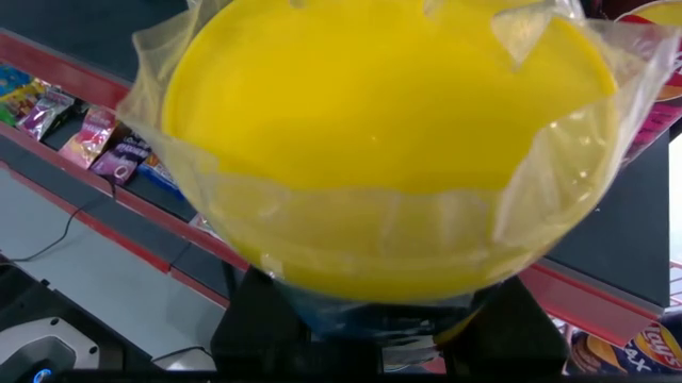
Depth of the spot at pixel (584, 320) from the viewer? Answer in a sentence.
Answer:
From where the picture was taken, the spot at pixel (584, 320) is about 0.267 m away.
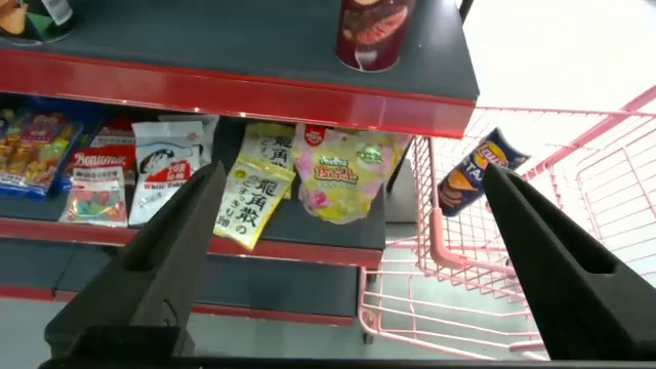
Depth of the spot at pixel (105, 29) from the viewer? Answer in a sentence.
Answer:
From where the picture was taken, the spot at pixel (105, 29) is about 0.320 m away.
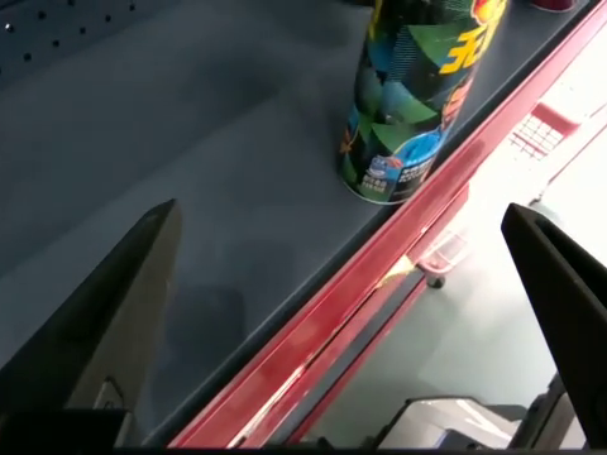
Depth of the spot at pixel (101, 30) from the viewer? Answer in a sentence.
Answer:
From where the picture was taken, the spot at pixel (101, 30) is about 0.361 m away.
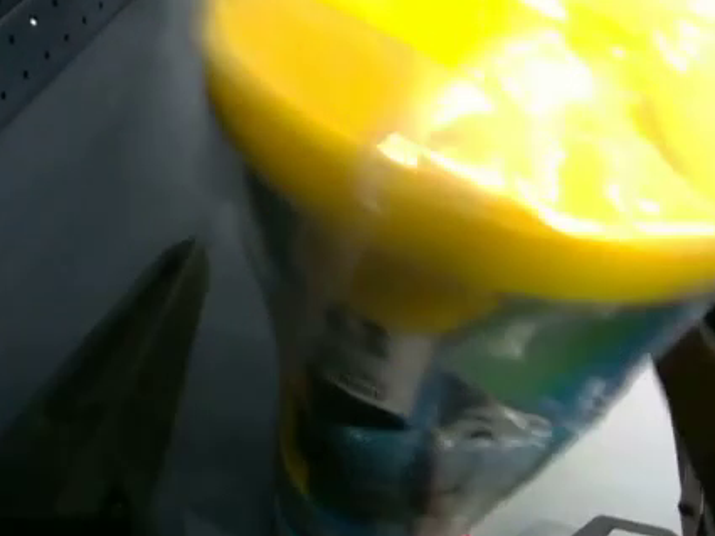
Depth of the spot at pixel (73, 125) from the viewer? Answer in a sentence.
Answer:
From where the picture was taken, the spot at pixel (73, 125) is about 0.369 m away.
